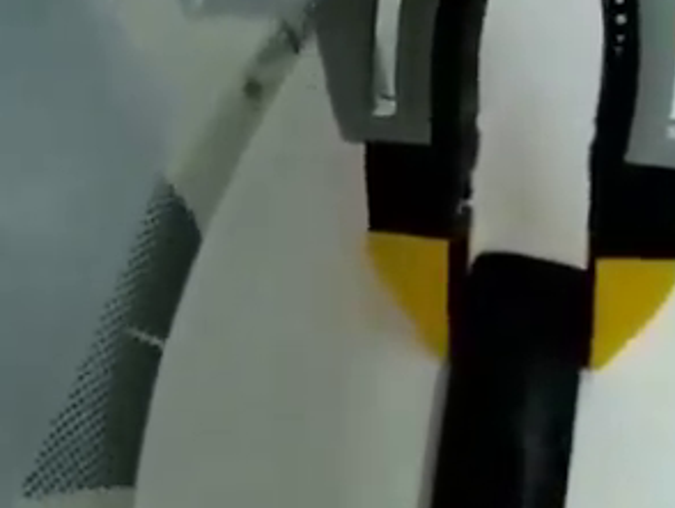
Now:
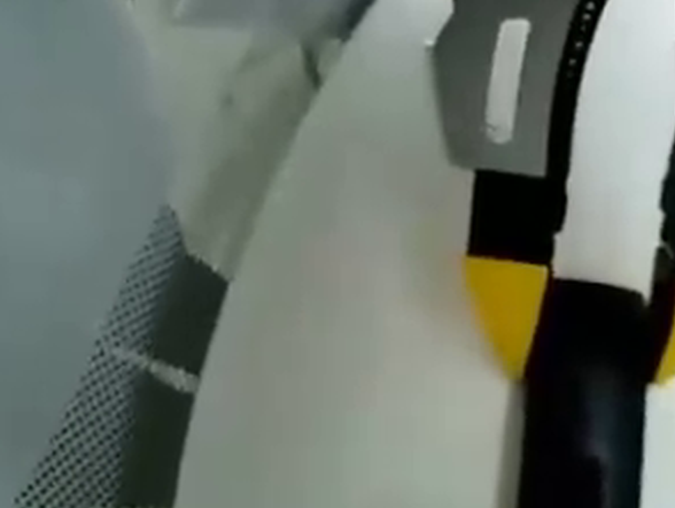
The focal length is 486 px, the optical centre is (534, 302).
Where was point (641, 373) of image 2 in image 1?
[574, 355]
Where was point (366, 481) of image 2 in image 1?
[301, 455]
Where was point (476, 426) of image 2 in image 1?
[402, 405]
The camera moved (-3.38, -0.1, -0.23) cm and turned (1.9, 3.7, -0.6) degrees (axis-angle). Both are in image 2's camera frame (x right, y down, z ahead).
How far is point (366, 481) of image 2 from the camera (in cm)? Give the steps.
Same point in image 1: (301, 455)
Lens distortion: too large to triangulate
Depth by eye ~ 13.6 cm
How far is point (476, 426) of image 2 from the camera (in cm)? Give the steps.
Same point in image 1: (402, 405)
Lens distortion: small
Corrected for the turn = (402, 405) rotated by (-1.9, -3.7, 0.6) degrees = (365, 423)
Parallax in x = 365 - 476 = -111 px
Pixels from centre = 365 - 534 = -169 px
Depth = (focal length * move right - pixels from centre * move ahead) / parallax = (486 * (-3.38) - (-169) * (-0.23)) / (-111) = (-1642.68 - 38.87) / (-111) = -1681.55 / (-111) = 15.1 cm
